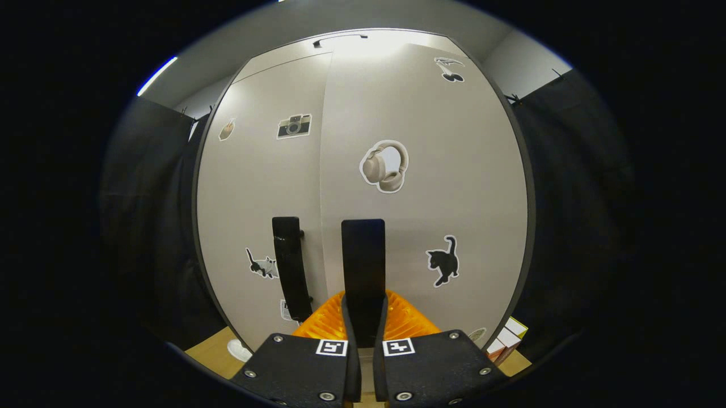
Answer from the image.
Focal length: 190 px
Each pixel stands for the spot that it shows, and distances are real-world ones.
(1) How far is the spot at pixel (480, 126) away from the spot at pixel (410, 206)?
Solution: 153 millimetres.
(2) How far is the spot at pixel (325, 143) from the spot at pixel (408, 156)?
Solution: 90 millimetres.
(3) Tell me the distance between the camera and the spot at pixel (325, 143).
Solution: 183 millimetres.
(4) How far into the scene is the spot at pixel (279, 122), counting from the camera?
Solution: 212 millimetres.
